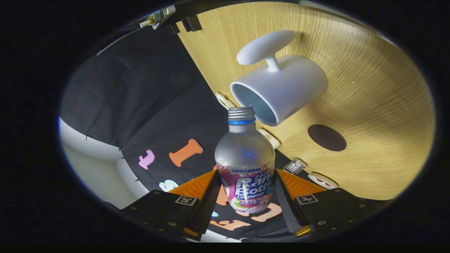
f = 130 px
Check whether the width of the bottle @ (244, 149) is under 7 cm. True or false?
true
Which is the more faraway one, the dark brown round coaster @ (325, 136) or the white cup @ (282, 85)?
the dark brown round coaster
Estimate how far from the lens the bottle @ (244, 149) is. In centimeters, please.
~10.7 cm
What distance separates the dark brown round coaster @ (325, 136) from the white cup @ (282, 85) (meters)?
~0.161 m
